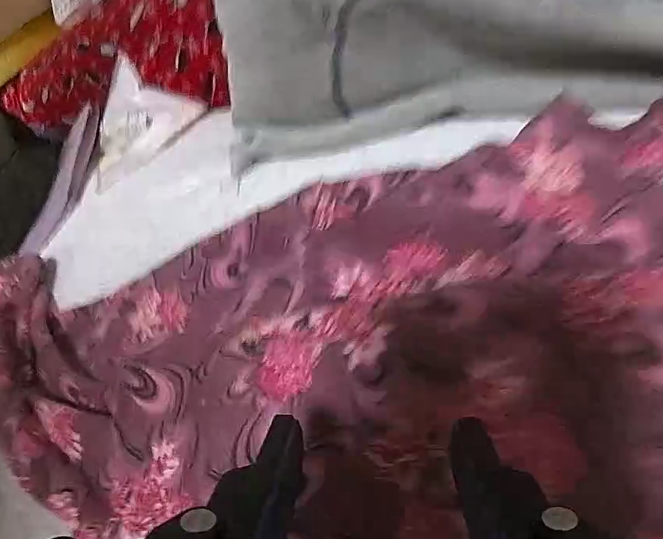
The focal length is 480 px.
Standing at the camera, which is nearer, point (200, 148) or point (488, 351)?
point (488, 351)

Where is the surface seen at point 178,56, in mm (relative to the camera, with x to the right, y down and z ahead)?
(-171, -235, 477)

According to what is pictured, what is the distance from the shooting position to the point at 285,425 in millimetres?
112

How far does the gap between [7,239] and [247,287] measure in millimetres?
453

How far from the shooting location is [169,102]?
50.6 cm

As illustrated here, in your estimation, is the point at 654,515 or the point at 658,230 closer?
the point at 654,515

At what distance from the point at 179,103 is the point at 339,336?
440 mm

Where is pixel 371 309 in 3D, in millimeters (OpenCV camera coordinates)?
(14, 14, 161)

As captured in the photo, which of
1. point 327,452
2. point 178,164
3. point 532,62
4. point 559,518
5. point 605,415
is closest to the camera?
point 559,518

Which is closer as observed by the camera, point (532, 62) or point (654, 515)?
point (654, 515)

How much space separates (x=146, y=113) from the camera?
511 millimetres

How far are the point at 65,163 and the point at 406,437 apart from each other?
1.924ft

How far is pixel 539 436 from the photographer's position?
0.116 meters

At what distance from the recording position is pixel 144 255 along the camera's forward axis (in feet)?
1.028

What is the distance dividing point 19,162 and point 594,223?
60.0 centimetres

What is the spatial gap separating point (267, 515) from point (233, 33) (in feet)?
0.950

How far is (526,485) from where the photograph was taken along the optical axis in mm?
82

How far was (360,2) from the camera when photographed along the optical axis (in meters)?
0.229

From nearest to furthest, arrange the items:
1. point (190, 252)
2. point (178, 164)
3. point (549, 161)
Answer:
point (549, 161)
point (190, 252)
point (178, 164)

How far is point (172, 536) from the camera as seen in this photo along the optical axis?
0.071 m

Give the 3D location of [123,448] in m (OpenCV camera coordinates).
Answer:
(-0.082, 0.068, 0.167)

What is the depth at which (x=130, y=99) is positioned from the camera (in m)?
0.519

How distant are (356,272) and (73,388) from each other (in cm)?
16.9
